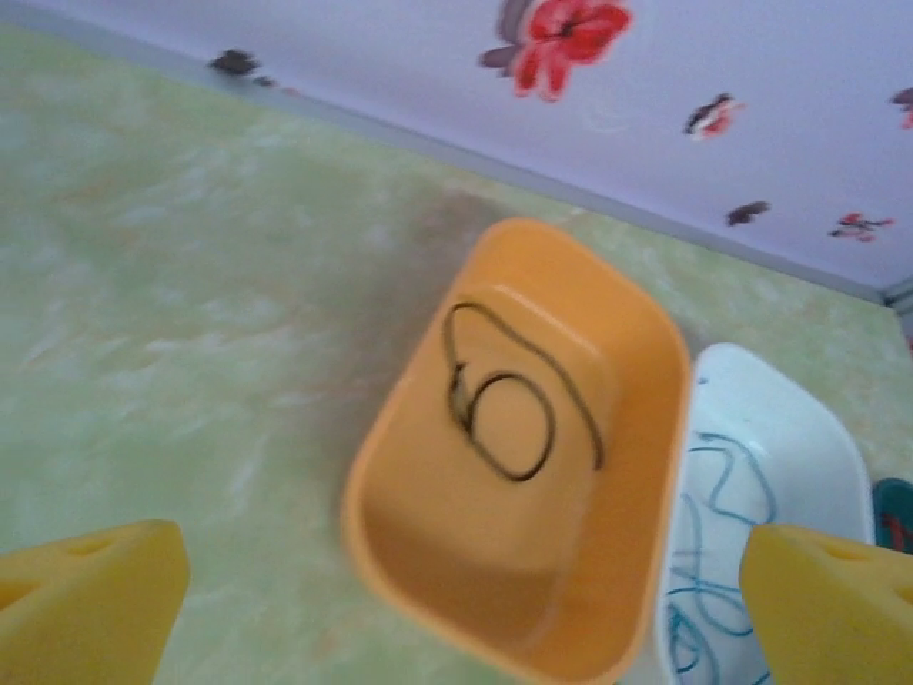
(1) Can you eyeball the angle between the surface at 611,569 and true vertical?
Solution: ~6°
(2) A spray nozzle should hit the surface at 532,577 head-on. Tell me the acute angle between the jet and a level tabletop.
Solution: ~89°
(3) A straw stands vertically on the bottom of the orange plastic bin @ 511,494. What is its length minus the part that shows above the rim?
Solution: ~6 centimeters
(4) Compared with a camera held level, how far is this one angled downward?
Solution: ~54°
